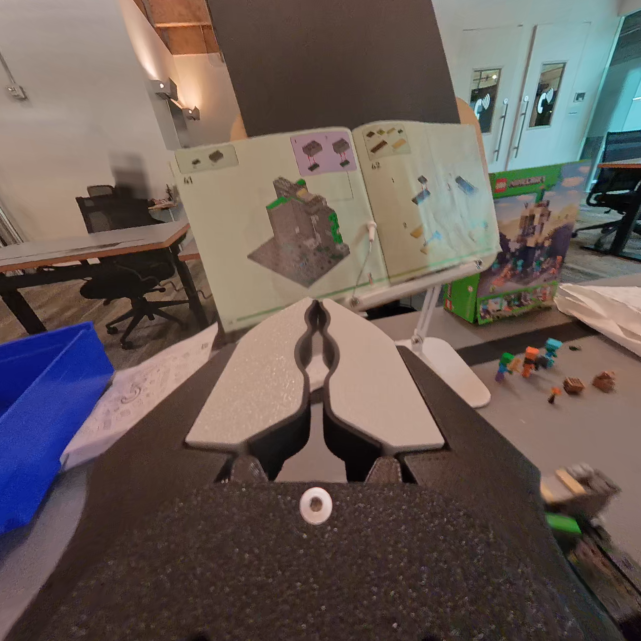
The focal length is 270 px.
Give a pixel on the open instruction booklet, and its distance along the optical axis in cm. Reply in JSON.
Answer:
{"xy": [312, 215], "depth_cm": 28.1}

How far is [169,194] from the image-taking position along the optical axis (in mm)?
3783

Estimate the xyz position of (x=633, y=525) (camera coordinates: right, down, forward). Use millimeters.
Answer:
(276, 181, 238)

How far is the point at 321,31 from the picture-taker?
0.934 feet

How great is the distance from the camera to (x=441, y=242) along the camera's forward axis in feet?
1.07

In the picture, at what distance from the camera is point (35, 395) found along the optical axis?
1.022 ft

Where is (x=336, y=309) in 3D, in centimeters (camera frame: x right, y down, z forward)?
(0.7, -0.5, 11.5)

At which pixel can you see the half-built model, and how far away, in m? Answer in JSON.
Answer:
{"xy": [583, 492], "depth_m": 0.191}

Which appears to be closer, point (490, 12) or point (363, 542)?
point (363, 542)

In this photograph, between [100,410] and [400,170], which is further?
[100,410]

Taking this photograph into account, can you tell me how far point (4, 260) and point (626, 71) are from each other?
297.51 inches

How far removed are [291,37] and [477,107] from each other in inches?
215.14

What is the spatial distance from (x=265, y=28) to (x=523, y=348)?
0.56 metres

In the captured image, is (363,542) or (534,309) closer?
(363,542)

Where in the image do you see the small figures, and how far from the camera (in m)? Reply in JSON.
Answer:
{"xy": [527, 363], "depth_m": 0.389}

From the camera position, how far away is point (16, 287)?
1435 millimetres

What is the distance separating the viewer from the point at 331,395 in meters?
0.08

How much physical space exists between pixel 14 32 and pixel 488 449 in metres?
5.42

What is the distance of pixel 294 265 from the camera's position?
0.28m

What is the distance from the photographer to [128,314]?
2.11m
